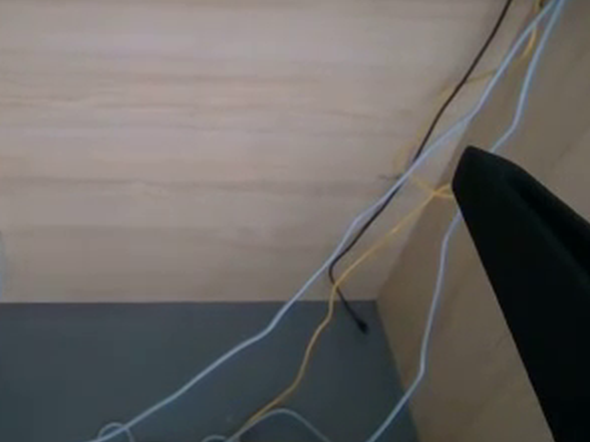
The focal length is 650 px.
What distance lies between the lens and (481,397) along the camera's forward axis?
3.350 feet

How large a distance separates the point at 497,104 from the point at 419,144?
0.400 ft

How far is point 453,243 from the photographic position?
1.067m

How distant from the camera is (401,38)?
86.5cm

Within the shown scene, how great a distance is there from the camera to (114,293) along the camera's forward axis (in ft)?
3.824

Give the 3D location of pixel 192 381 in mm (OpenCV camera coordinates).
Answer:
(-182, 283, 1136)

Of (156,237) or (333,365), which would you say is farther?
(333,365)

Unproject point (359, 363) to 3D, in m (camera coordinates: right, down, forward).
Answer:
(0.109, 0.260, 1.238)

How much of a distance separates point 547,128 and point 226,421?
2.184 feet

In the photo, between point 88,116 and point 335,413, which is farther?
point 335,413

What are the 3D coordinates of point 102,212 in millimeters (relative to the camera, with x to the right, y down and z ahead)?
(-303, -11, 994)

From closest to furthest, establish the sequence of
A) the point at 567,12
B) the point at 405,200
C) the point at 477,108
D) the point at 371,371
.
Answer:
the point at 567,12 < the point at 477,108 < the point at 405,200 < the point at 371,371

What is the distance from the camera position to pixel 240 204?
1.043 meters

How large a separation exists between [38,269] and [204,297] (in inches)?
12.48

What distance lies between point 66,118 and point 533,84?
602 mm

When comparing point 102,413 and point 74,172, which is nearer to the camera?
point 74,172

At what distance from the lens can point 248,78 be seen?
0.855 m

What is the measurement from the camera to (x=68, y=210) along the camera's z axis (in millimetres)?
974

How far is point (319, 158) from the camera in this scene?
3.282ft

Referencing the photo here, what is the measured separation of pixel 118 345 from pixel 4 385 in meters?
0.207

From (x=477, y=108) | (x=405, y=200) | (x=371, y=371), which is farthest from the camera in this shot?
(x=371, y=371)

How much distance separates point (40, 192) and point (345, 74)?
1.551 ft

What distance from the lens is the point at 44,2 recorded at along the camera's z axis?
2.303 ft
